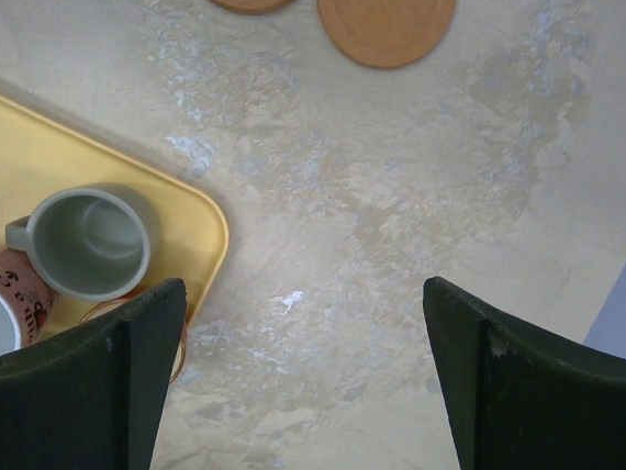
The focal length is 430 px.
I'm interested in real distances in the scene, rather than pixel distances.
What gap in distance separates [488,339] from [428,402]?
0.959 feet

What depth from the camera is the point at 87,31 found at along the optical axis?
0.260m

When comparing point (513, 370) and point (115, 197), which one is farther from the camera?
point (115, 197)

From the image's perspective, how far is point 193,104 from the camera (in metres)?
0.278

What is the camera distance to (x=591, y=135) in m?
0.317

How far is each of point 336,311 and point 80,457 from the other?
0.255 m

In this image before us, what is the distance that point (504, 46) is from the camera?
0.293 meters

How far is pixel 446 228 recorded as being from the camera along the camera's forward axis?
0.321 m

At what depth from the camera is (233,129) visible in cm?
28.5

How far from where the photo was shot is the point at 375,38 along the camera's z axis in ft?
0.907

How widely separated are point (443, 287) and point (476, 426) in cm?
4.1

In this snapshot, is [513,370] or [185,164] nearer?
[513,370]

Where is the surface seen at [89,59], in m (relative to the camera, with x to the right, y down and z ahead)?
(-0.139, -0.108, 0.264)

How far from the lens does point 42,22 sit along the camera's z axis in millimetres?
255

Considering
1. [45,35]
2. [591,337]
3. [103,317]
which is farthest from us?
[591,337]

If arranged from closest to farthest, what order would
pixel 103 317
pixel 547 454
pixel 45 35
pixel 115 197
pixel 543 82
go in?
1. pixel 547 454
2. pixel 103 317
3. pixel 115 197
4. pixel 45 35
5. pixel 543 82

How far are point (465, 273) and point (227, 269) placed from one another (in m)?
0.180

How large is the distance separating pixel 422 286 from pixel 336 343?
0.079 metres

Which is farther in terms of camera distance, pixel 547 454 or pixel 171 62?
pixel 171 62

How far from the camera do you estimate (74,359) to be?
0.259 feet

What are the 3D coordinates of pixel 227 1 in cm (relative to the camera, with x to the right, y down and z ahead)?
(-5.2, -14.1, 26.0)

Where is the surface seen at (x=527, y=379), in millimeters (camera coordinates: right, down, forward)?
(40, 27, 80)

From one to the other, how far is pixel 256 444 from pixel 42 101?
29.5 centimetres
